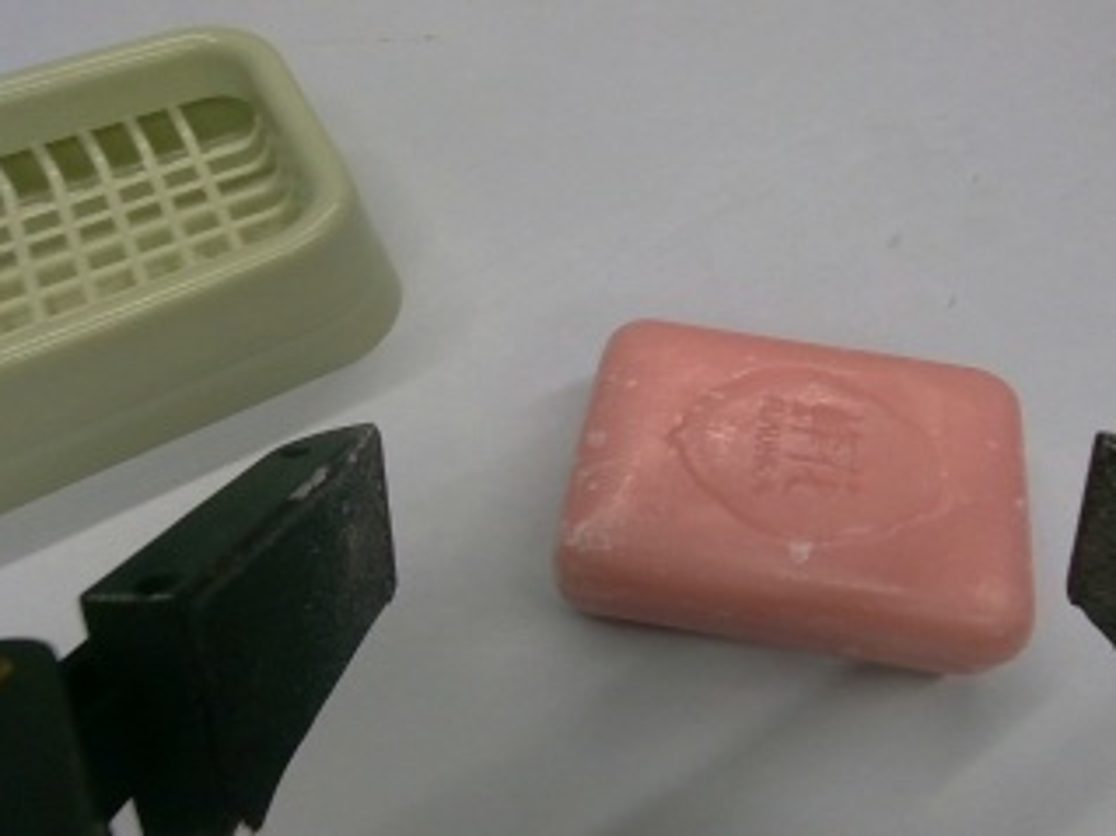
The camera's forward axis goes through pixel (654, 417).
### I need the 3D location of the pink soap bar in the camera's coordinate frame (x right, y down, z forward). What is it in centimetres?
(2.3, 1.5, 12.2)

